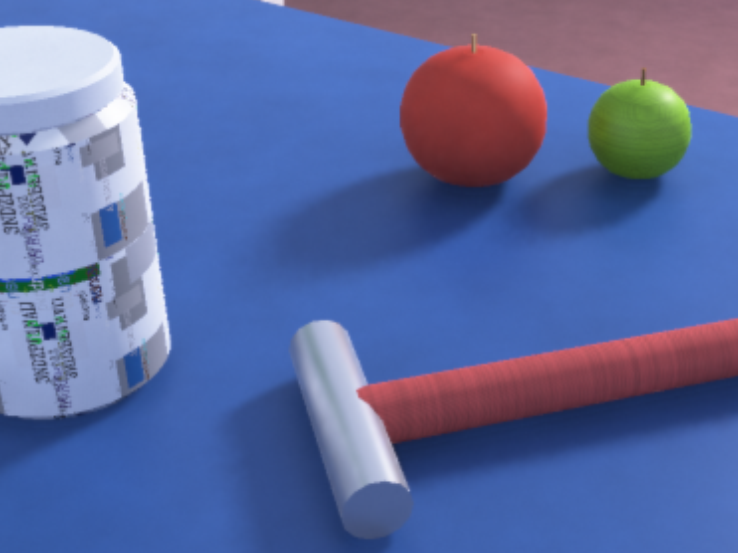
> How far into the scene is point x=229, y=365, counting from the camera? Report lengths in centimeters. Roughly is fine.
56cm
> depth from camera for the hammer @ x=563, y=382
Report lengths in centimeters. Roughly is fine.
50cm
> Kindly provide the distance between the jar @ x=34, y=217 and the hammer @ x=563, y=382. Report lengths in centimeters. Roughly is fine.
21cm
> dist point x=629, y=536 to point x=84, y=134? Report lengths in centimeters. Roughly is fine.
25cm
